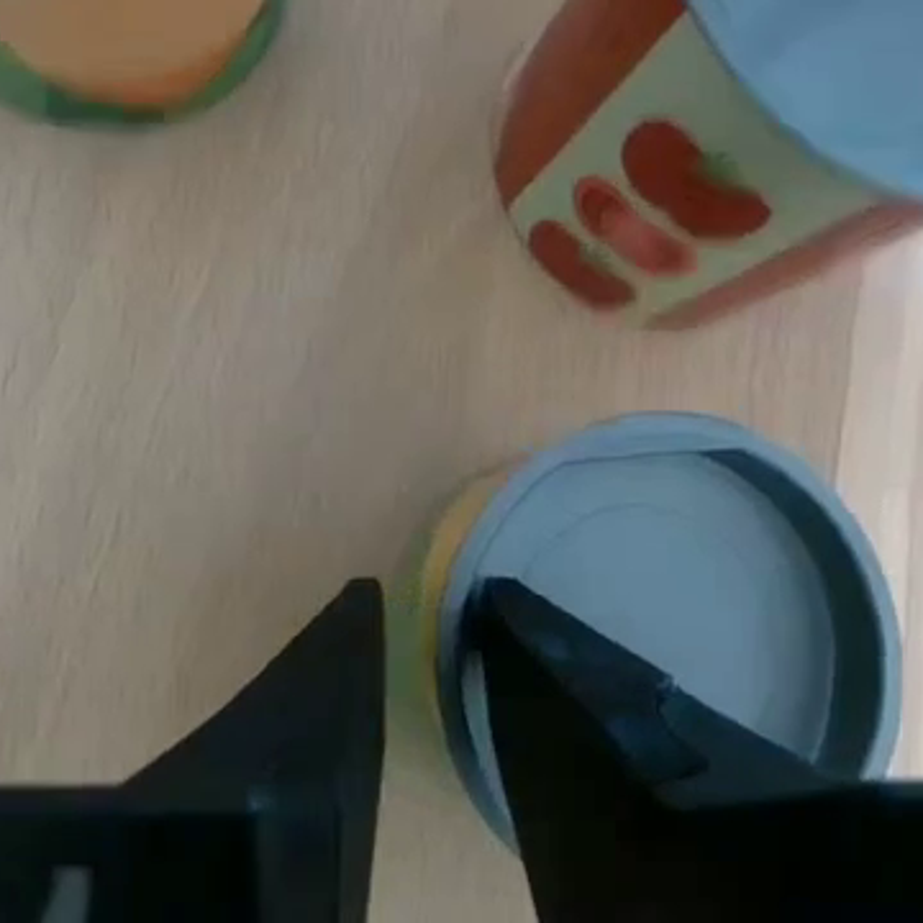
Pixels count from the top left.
Query: how far to strafe and how far to raise or lower to aim at the can at (742,137)
Answer in centimeters.
Result: 3.4cm right / 5.8cm up
Query: How much more must the gripper move forward for its fingers to be level with the can at (742,137) in centimeters?
Result: approx. 0.9cm
